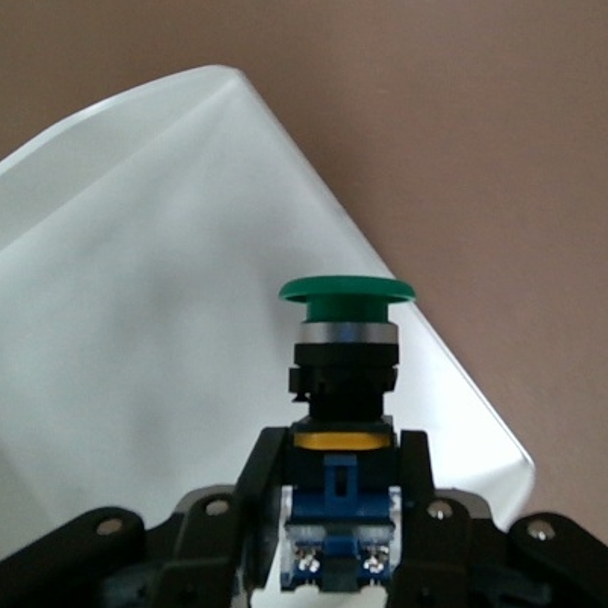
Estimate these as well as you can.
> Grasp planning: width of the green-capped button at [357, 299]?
Around 1.2 centimetres, I'd say.
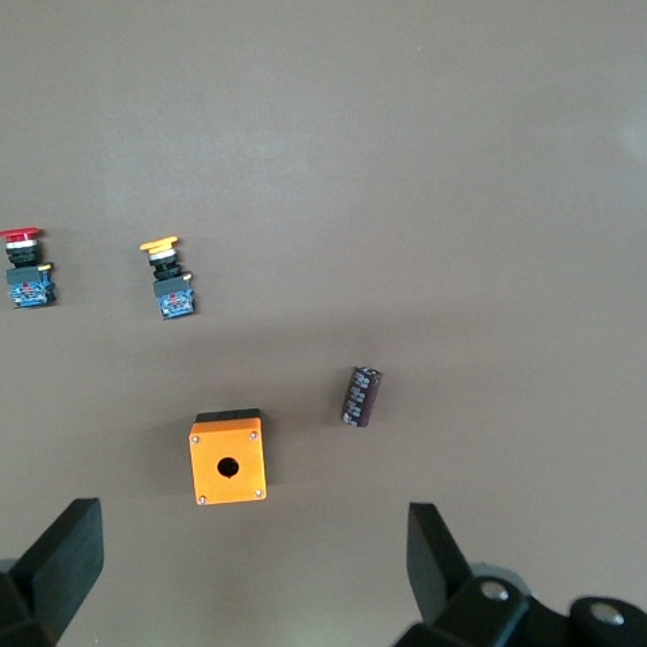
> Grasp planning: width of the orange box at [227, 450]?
Around 7.0 centimetres, I'd say.
